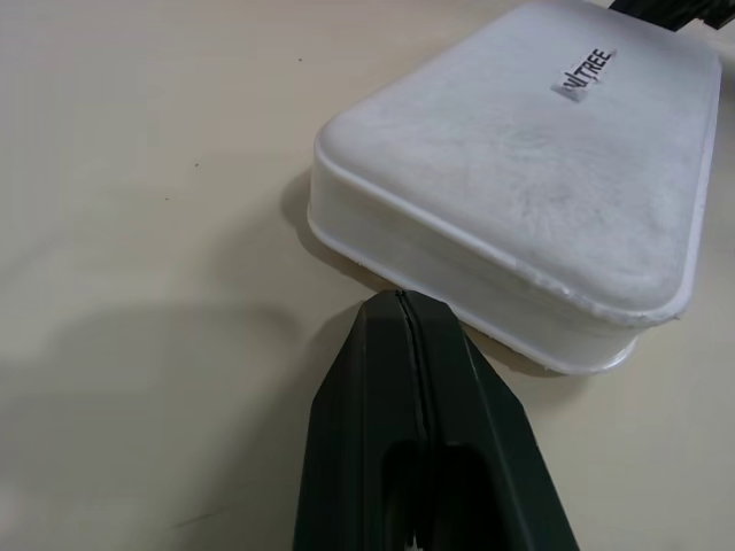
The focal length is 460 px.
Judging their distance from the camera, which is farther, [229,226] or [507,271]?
[229,226]

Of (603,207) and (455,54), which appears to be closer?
(603,207)

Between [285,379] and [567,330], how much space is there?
5.6cm

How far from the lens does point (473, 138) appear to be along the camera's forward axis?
0.10 metres

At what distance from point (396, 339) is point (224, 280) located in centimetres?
5.2

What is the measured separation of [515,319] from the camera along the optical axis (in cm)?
9.1

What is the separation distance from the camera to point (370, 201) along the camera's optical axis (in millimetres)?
89

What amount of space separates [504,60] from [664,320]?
89mm

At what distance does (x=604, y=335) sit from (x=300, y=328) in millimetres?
61

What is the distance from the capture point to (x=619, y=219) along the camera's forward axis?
0.09 m

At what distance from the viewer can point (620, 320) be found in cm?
7.7

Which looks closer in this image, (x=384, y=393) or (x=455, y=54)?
(x=384, y=393)

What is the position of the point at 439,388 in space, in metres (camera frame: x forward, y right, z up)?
(0.062, 0.010, -0.015)

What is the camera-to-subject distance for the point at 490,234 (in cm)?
8.1

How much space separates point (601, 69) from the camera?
0.14 metres

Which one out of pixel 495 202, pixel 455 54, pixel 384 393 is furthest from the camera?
pixel 455 54

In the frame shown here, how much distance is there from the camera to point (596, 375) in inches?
4.04

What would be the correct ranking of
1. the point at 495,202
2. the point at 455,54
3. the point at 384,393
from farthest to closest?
the point at 455,54 → the point at 495,202 → the point at 384,393

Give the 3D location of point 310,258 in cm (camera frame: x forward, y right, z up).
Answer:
(11.3, -1.4, 0.5)

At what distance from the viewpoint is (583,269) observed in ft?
0.26

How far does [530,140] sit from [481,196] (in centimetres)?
2.8

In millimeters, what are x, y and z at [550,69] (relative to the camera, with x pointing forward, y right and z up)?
(132, 54, 61)

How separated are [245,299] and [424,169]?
1.91 inches
